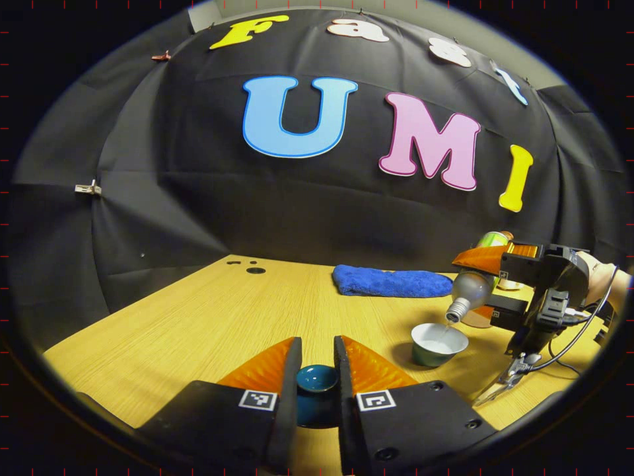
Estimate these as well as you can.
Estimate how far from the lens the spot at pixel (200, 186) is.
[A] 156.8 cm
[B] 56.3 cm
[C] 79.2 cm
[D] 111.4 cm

[B]

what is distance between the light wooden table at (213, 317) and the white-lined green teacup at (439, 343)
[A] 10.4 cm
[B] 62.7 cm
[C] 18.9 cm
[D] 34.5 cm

[D]

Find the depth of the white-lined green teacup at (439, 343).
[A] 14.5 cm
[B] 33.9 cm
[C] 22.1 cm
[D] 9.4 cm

[C]

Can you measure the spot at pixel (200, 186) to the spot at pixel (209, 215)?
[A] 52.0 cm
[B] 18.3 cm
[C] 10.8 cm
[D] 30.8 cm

[C]

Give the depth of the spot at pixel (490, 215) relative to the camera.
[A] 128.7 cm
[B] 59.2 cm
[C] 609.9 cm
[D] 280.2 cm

[B]

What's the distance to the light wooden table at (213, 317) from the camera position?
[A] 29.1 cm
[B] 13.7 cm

[A]

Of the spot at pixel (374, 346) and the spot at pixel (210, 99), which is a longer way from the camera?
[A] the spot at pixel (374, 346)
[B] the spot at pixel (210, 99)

[B]

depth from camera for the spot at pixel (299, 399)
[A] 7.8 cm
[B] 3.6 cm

[A]

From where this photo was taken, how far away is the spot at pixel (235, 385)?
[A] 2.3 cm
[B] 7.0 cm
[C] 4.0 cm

[B]

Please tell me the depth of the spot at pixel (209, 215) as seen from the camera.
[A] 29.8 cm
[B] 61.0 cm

[B]

